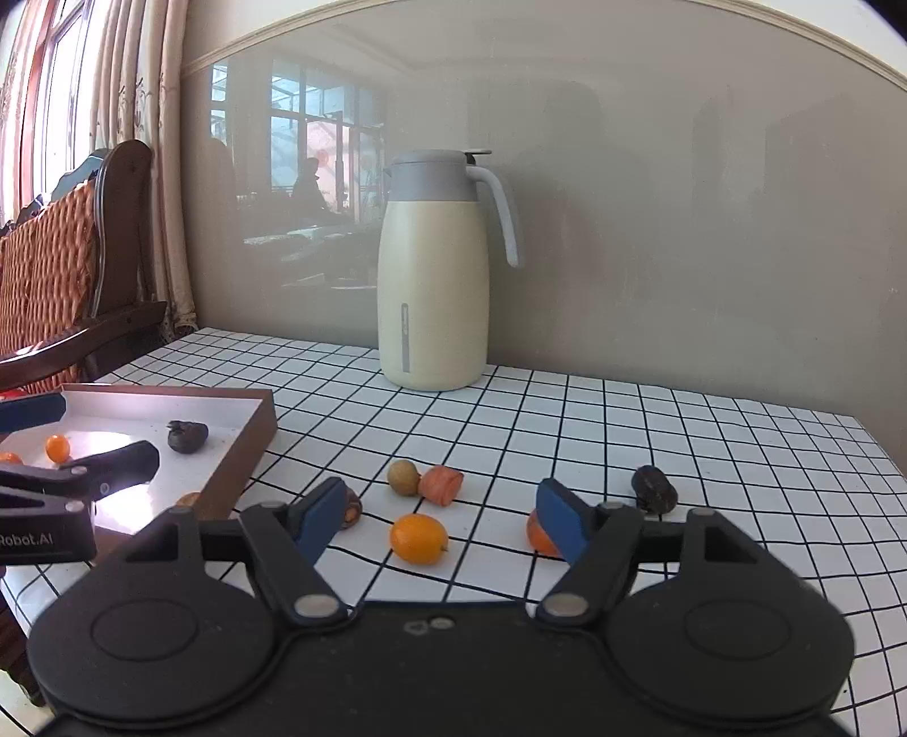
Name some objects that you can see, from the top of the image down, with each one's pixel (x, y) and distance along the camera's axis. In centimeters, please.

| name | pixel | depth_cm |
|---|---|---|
| cream thermos jug | [433, 285] | 43.7 |
| white shallow box | [97, 418] | 39.2 |
| dark dried fruit | [183, 437] | 34.4 |
| small brown ball | [403, 476] | 31.4 |
| dark dried fruit | [655, 494] | 27.5 |
| dark dried fruit | [353, 512] | 28.5 |
| orange-red fruit | [538, 539] | 25.8 |

